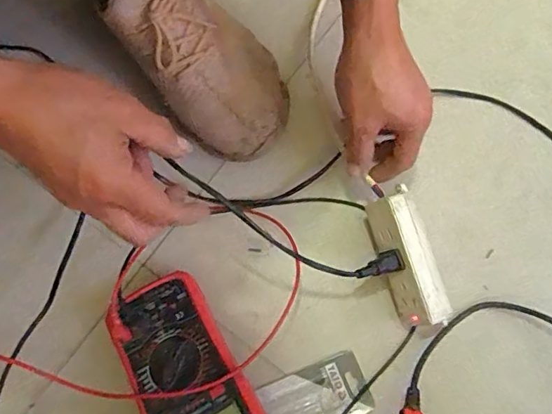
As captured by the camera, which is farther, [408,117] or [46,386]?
[46,386]

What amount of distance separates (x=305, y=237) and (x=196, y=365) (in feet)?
0.526

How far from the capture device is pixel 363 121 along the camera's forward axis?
41.2 cm

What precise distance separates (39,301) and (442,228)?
0.410m

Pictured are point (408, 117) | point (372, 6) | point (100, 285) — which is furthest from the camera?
point (100, 285)

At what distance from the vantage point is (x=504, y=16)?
55.1 centimetres

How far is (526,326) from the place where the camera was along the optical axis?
480 mm

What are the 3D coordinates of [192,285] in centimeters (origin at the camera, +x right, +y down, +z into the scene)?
(-7.6, 7.0, 45.3)

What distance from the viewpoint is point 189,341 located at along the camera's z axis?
1.412 ft

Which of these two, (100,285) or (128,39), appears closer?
(128,39)

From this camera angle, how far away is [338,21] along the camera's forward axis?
548 millimetres

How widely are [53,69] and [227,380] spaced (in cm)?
26.6

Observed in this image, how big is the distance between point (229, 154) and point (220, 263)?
0.108 metres

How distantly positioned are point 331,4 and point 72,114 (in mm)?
345

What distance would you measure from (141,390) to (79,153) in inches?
8.52

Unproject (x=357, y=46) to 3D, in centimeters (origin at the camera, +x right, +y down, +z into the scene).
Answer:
(6.3, -12.5, 38.8)

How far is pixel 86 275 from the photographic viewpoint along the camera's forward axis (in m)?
0.498

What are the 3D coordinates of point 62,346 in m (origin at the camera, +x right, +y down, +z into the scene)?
(-0.201, 0.131, 0.474)

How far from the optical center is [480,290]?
1.597 ft

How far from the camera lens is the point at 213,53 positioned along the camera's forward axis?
477mm

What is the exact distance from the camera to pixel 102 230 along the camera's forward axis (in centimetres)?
50.9

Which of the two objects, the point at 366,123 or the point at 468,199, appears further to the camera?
the point at 468,199

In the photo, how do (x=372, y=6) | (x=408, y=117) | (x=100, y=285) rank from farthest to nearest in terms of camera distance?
(x=100, y=285), (x=408, y=117), (x=372, y=6)
